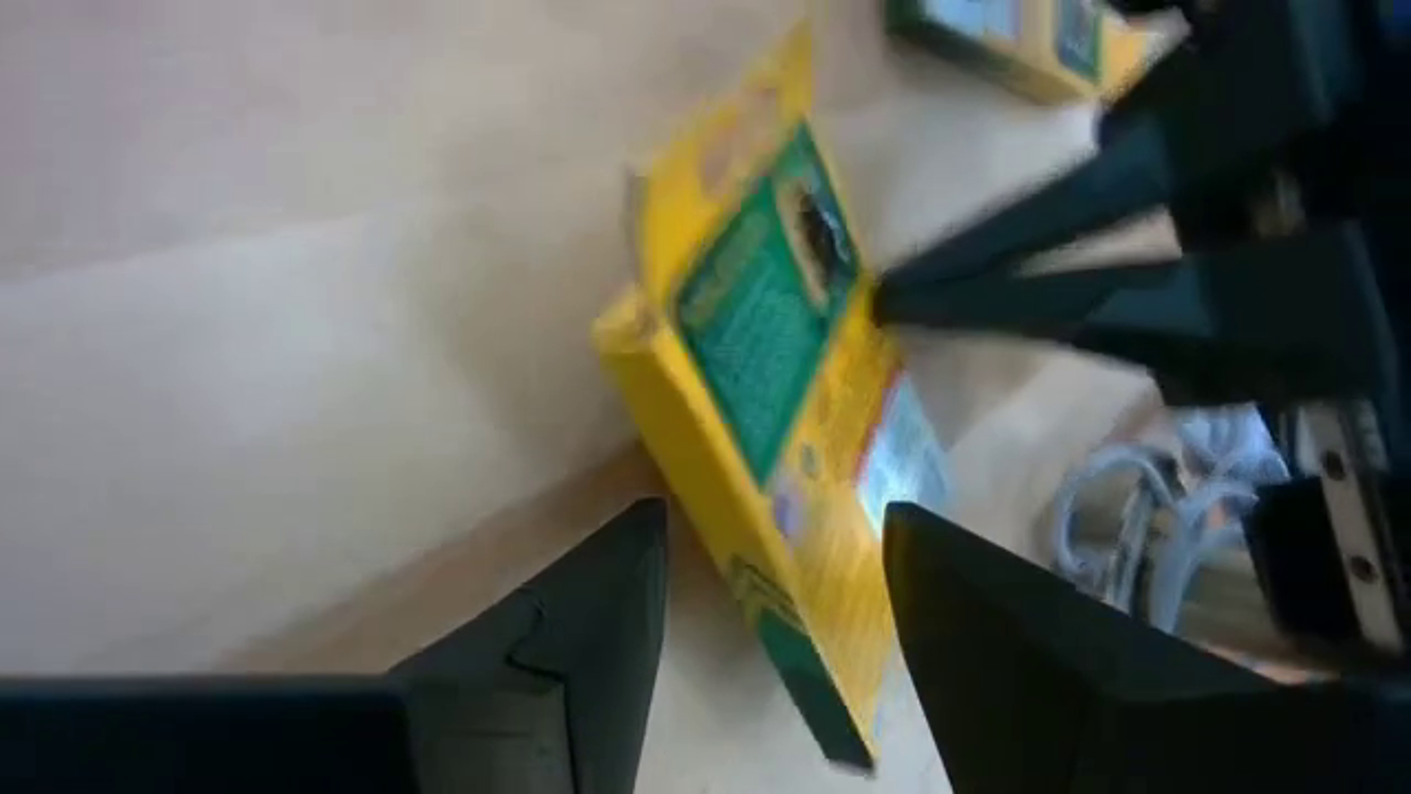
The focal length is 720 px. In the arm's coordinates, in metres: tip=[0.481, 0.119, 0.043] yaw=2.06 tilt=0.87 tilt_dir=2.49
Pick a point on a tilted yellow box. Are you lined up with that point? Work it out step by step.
Tilted yellow box: pixel (777, 442)
Spot straight below the gripper: (777, 528)
Error right in the image ≈ -0.002 m
Error up in the image ≈ 0.013 m
Image right, in the arm's axes = (cos(yaw), sin(yaw)) = (cos(2.06), sin(2.06)) = (-0.470, 0.883)
Image up, in the arm's axes = (-sin(yaw), cos(yaw)) = (-0.883, -0.470)
Move = error right × image right + error up × image up = -0.002 × (-0.470, 0.883) + 0.013 × (-0.883, -0.470) = (-0.011, -0.008) m
Target = tip + move = (0.481, 0.119) + (-0.011, -0.008) = (0.470, 0.111) m
Distance to move = √((-0.011)² + (-0.008)²) = 0.014 m
Lined up (within 0.02 m)? 0.014 < 0.02, so yes
